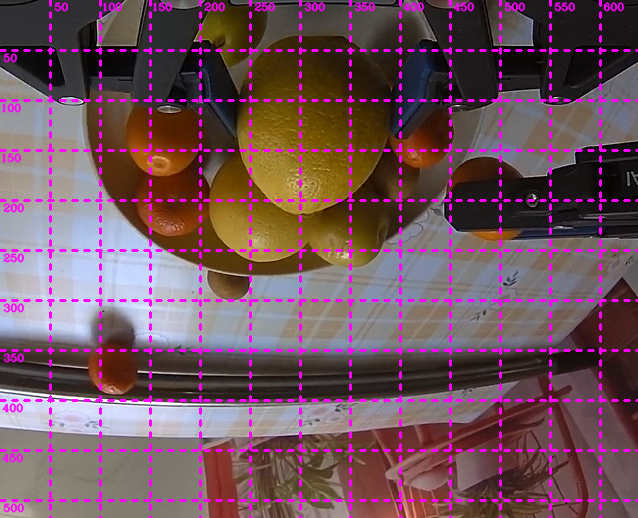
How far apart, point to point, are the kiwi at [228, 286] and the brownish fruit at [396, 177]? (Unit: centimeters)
12.3 centimeters.

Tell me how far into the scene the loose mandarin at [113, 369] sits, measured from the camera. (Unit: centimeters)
30.3 centimeters.

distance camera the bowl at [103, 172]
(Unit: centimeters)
19.3 centimeters.

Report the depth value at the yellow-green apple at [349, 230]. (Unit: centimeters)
23.6 centimeters.

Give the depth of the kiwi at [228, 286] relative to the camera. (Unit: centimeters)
28.0 centimeters.

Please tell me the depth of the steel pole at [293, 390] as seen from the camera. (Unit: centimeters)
39.7 centimeters.

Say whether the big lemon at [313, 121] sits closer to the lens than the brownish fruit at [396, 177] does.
Yes.

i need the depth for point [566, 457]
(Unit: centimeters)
81.4 centimeters.

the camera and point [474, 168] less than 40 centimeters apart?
Yes.

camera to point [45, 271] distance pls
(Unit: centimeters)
25.7 centimeters.

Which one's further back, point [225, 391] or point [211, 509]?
Point [211, 509].

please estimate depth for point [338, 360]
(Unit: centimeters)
41.6 centimeters.

